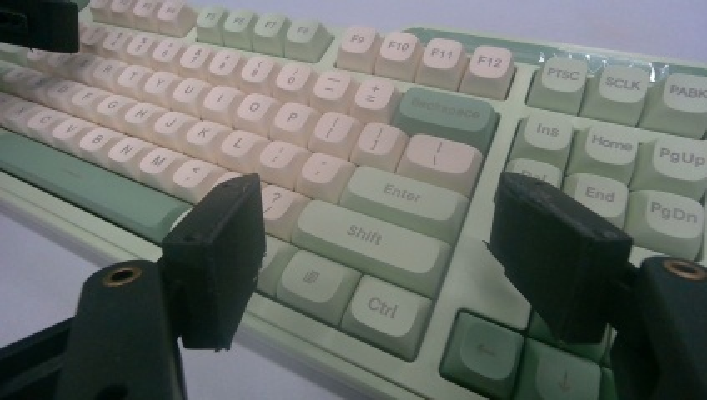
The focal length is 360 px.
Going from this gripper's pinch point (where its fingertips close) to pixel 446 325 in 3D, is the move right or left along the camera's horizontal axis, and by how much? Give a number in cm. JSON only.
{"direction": "right", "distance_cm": 1.8}

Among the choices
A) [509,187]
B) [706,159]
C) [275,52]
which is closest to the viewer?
[509,187]

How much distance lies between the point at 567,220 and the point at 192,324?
0.07 metres

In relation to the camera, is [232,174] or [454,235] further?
[232,174]

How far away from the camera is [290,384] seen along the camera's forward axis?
12.0 cm

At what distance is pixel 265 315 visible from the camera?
11.3 centimetres

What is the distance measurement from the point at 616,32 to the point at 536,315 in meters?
0.18

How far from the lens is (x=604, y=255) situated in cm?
6.4

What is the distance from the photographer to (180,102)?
164mm

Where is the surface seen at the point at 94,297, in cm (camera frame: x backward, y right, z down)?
(-6.0, -4.3, 1.6)

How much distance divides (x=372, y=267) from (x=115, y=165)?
0.12m

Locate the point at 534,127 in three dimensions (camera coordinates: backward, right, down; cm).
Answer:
(-12.3, 6.2, -2.5)

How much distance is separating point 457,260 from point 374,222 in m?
0.03

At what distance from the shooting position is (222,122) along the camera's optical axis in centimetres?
15.7

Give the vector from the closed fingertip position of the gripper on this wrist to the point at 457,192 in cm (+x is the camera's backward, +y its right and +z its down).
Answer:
(-0.8, 2.6, -0.9)

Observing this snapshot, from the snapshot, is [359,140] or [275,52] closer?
[359,140]

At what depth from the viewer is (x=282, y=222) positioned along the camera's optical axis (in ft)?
0.40

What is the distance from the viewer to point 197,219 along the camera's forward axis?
0.07 m

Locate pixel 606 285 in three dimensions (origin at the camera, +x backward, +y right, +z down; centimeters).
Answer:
(-6.6, 4.6, 1.6)

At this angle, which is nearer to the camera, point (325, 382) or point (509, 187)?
point (509, 187)

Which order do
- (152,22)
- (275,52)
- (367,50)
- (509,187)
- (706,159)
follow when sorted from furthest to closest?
(152,22) → (275,52) → (367,50) → (706,159) → (509,187)

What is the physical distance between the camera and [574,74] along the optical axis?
0.13 m

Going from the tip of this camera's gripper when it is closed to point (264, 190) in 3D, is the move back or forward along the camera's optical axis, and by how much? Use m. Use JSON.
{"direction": "forward", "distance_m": 0.018}

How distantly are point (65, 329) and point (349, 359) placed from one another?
68 millimetres

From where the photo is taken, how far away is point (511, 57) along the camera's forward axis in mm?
137

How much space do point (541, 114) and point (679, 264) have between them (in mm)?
75

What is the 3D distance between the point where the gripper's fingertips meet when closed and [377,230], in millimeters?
5
